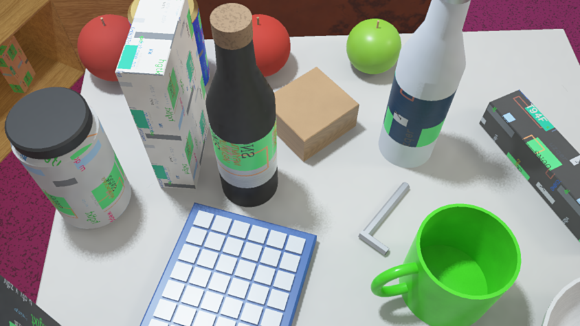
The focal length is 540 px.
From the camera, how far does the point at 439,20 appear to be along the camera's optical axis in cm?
43.9

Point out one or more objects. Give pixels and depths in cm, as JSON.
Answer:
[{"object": "jar", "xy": [68, 156], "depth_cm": 45.1}, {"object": "bottle", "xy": [241, 111], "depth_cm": 44.1}, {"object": "box", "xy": [313, 113], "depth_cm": 58.3}, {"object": "mug", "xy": [458, 262], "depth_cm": 53.0}]

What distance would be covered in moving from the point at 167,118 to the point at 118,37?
0.616 ft

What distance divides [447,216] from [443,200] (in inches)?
3.46

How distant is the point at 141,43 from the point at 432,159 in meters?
0.332

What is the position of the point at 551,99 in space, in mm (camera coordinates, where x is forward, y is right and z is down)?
(646, 311, -75)

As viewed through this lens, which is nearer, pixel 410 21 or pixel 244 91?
pixel 244 91

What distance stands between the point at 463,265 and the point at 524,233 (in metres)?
0.078

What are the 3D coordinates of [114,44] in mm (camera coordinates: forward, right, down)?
(605, -195, -131)

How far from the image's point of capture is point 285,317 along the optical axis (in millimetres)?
490

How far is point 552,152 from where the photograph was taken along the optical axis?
55.6cm

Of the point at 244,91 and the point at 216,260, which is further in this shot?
the point at 216,260

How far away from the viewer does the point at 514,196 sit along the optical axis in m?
0.575

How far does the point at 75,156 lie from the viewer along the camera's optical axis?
45.4cm

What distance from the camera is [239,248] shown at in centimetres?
52.4

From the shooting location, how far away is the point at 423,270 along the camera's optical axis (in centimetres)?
44.3

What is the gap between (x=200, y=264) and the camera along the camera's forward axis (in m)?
0.515

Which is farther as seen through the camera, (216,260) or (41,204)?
(41,204)
